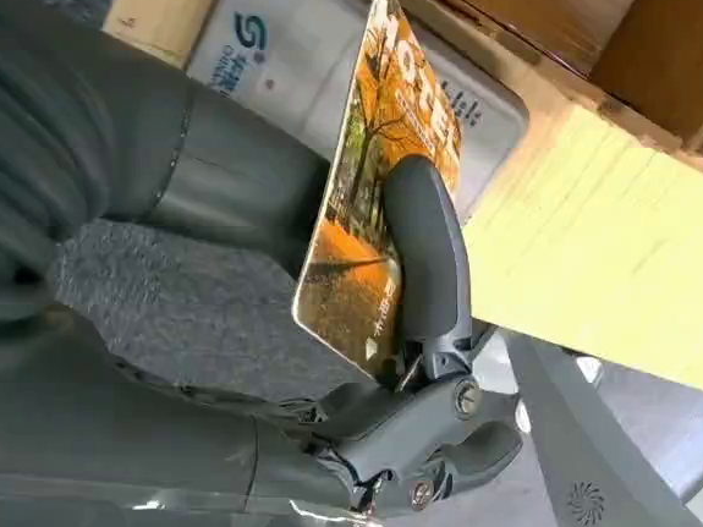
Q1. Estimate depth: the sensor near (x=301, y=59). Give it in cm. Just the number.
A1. 18.3

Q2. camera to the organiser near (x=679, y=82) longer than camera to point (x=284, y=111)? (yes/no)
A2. No

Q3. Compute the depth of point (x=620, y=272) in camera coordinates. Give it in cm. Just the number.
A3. 31.8

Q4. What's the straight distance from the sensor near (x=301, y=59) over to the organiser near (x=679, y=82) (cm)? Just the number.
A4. 11.9

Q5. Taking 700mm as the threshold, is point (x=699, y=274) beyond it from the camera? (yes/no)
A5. No

